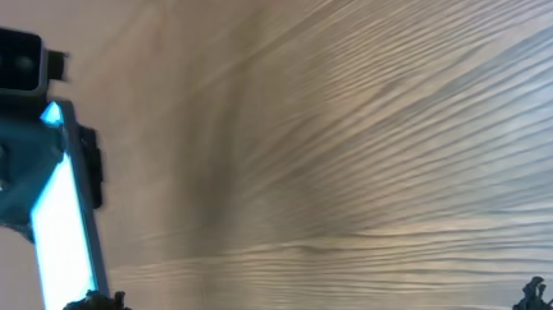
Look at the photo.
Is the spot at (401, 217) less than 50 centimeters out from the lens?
yes
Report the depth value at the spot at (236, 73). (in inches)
19
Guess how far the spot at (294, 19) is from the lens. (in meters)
0.42
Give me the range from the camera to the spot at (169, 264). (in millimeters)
633
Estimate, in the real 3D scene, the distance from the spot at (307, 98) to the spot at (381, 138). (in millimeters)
94
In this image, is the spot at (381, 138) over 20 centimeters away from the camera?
yes
